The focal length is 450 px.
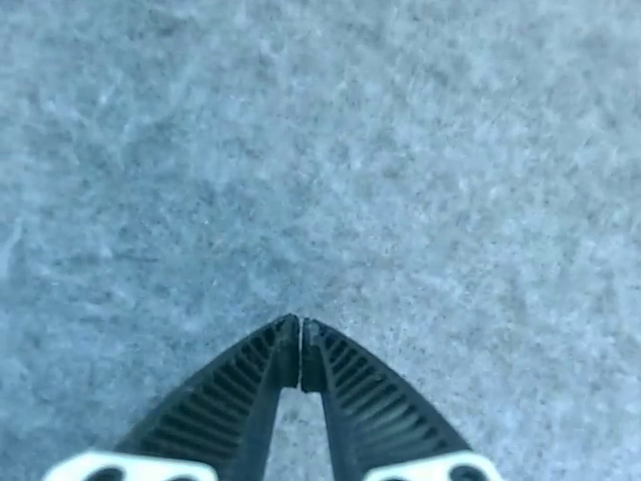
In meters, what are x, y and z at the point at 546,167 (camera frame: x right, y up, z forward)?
(0.075, 0.026, 0.159)

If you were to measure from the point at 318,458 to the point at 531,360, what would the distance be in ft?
0.251

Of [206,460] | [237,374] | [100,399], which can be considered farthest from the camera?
[100,399]

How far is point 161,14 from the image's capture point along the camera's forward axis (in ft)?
0.473

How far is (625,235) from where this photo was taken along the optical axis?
0.161 meters

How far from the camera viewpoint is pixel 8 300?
0.424ft

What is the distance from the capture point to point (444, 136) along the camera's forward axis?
0.508ft

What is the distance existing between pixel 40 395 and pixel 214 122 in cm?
9.4

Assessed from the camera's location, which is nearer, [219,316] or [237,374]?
[237,374]

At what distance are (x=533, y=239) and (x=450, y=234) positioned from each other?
30 mm

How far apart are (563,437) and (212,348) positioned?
11.9 centimetres

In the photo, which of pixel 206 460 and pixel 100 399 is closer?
pixel 206 460

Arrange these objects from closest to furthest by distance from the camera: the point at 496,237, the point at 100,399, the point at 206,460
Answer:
1. the point at 206,460
2. the point at 100,399
3. the point at 496,237

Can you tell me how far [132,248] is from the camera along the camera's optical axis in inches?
5.36

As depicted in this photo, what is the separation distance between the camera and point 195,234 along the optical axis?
14.0 centimetres

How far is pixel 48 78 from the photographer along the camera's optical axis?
137 millimetres

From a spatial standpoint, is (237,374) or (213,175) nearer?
(237,374)

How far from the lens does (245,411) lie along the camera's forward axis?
0.093 meters

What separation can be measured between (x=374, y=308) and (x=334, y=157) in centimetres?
5.1

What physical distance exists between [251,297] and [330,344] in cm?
3.6

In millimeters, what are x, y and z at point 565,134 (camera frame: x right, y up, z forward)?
(83, 38, 161)

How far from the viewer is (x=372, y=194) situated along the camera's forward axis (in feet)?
0.490

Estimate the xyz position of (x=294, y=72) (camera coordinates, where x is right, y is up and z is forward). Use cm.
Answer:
(-1.3, 5.5, 14.9)
